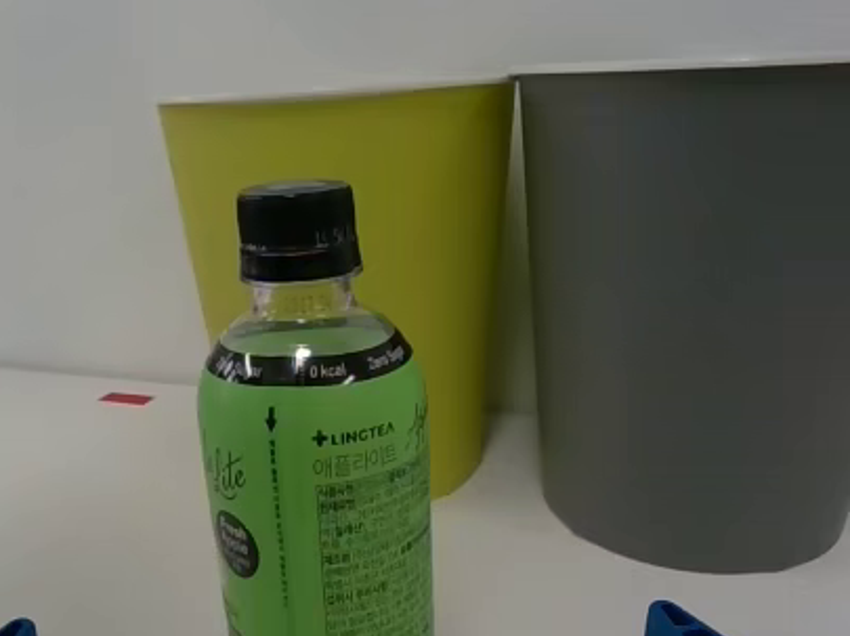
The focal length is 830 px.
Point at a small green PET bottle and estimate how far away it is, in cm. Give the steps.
Position in the image: (326, 536)
Edge pixels: (215, 536), (428, 515)
Apparent size = √((428 − 215)² + (536 − 515)²) = 214 px
Real size ≈ 5.9 cm
Distance from the camera = focal length × real size / apparent size = 830 × 5.9 / 214 = 22.9 cm
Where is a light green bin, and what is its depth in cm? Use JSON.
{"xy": [437, 267], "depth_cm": 42.2}
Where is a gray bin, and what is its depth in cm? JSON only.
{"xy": [695, 313], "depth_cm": 34.7}
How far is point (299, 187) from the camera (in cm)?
20.1
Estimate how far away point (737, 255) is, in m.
0.330
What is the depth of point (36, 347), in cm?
75.5
